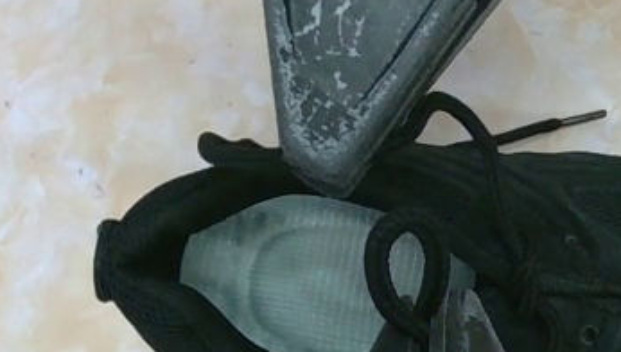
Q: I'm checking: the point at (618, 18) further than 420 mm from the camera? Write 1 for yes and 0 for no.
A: 0
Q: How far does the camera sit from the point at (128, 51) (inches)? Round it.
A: The depth of the point at (128, 51) is 14 in.
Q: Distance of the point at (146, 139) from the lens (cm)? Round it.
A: The range from the camera to the point at (146, 139) is 34 cm.
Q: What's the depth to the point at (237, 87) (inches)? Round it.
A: Looking through the camera, the point at (237, 87) is about 13 in away.
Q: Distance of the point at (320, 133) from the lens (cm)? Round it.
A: The camera sees the point at (320, 133) at a depth of 13 cm.
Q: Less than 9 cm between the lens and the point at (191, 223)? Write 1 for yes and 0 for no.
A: 0
